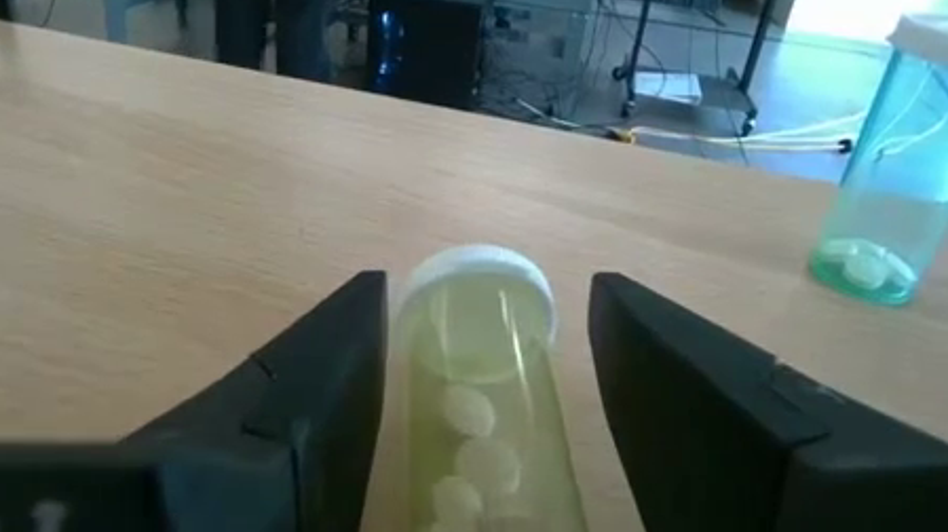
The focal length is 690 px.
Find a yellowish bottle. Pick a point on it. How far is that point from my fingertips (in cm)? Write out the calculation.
Where the fingertips would meet: at (494, 304), depth ≈ 10.9 cm
Yellowish bottle: at (497, 511), depth ≈ 9.2 cm
Ahead = object depth − fingertip depth = 9.2 − 10.9 = -1.7 cm
Right of the fingertips ≈ -0.1 cm
Down from the fingertips ≈ 2.5 cm
Straight-line distance = √(ahead² + right² + down²) = √((-1.7)² + (-0.1)² + 2.5²) = 3.0 cm
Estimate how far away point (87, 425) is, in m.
0.11
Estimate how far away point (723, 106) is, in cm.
327.3
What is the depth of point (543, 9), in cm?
311.3
